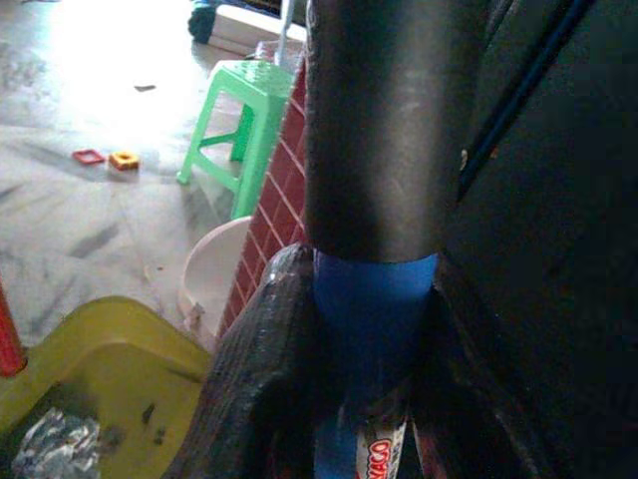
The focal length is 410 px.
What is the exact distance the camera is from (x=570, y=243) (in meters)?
0.400

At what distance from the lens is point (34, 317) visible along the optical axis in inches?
34.15

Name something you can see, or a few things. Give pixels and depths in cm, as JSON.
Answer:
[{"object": "red-and-white label", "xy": [377, 460], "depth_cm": 8.7}, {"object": "blue handle", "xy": [371, 329], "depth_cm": 6.7}]

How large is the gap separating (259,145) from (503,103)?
0.948 metres

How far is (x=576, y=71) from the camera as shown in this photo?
32.4 centimetres

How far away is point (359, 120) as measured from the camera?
5.6 cm

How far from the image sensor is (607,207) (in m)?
0.372

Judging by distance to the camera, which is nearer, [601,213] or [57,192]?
[601,213]

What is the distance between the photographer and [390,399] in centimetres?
7.7

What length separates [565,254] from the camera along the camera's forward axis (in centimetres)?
40.7

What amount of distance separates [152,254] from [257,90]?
1.819ft

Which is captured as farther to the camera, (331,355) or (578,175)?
(578,175)

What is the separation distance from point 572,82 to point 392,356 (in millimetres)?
351

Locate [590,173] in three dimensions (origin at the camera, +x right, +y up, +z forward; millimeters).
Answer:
(241, 54, 362)

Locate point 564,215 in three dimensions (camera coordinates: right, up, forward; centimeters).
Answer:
(23.4, 1.8, 38.8)

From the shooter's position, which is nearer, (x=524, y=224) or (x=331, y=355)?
(x=331, y=355)

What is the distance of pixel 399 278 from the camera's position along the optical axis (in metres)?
0.063

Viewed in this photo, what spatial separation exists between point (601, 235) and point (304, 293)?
0.415m
